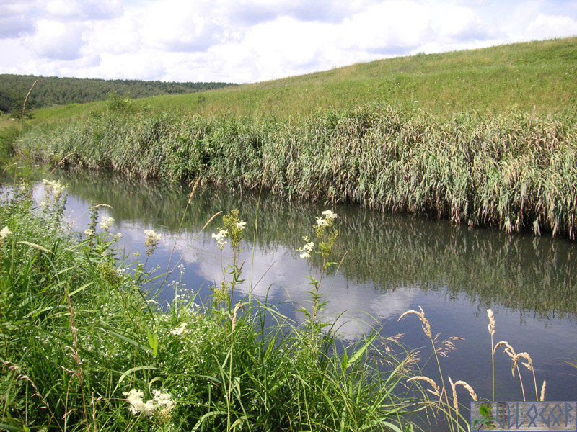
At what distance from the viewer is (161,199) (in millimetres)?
12773

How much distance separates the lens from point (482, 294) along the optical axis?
614 centimetres

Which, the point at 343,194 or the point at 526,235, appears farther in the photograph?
the point at 343,194

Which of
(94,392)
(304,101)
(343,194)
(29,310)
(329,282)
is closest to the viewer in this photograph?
(94,392)

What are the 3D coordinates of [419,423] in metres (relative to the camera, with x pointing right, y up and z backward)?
(0.94, -1.49, -3.25)

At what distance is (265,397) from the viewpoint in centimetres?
236

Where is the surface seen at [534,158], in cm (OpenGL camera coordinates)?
(482, 114, -889)

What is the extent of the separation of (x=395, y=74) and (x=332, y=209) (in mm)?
17589

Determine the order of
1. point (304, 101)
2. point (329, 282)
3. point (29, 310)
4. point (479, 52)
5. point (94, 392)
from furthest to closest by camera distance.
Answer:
point (479, 52) > point (304, 101) > point (329, 282) > point (29, 310) > point (94, 392)

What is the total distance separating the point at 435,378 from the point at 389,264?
3549 millimetres

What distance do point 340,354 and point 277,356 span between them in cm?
100

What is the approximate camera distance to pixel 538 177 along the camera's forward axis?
834cm

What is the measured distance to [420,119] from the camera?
10.7 meters

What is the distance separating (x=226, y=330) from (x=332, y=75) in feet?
112

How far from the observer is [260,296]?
18.1ft

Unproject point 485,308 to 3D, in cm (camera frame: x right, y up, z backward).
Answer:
(246, -115, -565)

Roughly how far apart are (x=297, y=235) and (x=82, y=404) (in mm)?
6782

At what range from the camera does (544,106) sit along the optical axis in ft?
54.1

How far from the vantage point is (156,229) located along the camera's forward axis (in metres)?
9.21

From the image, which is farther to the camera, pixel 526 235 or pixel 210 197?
pixel 210 197

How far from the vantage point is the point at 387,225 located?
377 inches

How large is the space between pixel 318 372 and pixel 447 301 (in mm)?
3811

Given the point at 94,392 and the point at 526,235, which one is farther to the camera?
the point at 526,235
